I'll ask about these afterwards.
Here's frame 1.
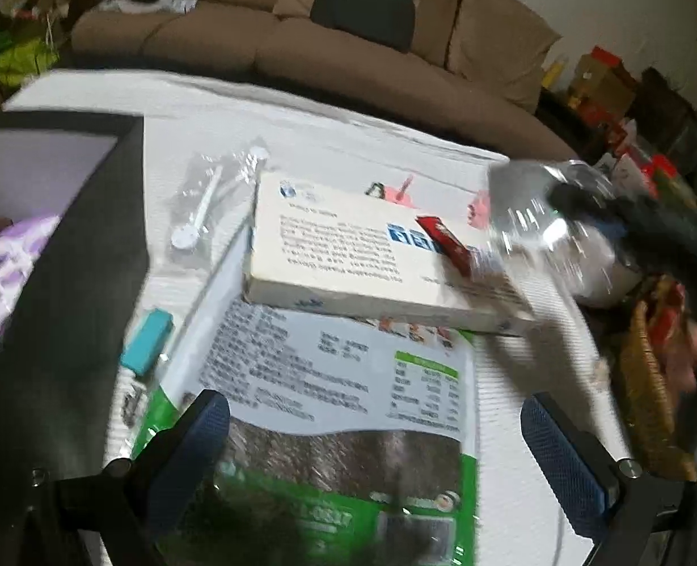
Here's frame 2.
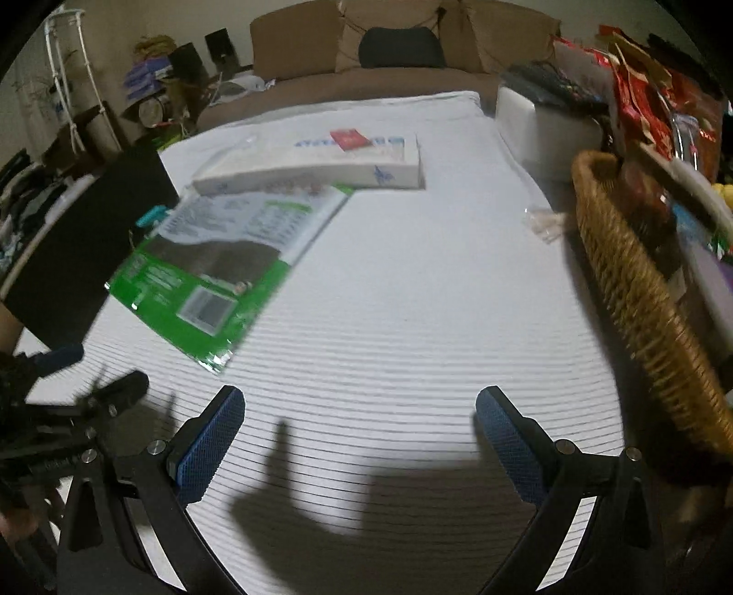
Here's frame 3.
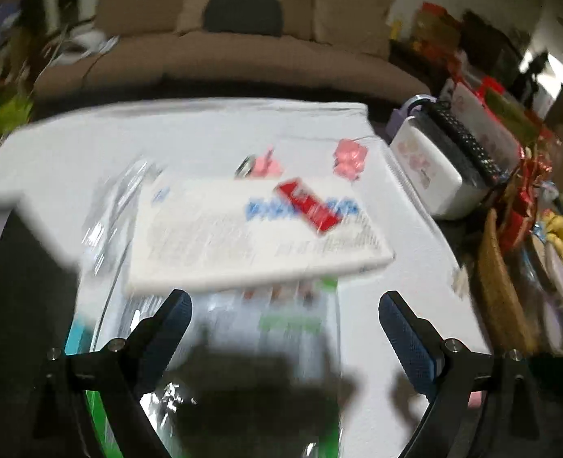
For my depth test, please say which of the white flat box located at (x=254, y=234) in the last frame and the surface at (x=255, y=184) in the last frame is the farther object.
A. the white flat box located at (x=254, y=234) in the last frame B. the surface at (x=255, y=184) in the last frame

B

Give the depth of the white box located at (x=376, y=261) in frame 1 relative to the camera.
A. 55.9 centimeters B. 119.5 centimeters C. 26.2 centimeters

C

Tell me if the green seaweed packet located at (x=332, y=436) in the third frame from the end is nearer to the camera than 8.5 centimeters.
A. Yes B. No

B

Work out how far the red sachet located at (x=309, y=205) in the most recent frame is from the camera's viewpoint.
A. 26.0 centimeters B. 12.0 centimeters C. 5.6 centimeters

A

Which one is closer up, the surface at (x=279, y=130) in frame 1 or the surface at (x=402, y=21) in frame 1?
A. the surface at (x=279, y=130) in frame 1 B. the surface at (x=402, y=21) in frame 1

A

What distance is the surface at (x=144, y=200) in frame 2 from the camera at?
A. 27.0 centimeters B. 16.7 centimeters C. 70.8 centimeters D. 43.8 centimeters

A

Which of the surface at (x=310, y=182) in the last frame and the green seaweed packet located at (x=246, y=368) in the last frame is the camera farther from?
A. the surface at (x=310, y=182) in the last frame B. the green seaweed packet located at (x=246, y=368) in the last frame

A

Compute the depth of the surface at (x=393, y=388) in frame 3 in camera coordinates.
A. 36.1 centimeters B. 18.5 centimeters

B

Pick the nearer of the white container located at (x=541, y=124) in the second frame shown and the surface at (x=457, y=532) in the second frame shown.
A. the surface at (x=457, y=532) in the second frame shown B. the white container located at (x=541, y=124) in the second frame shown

A

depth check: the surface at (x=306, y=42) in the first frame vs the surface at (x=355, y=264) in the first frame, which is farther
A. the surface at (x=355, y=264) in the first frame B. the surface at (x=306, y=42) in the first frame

B

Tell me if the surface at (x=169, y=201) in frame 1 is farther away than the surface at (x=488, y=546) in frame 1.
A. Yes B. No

A

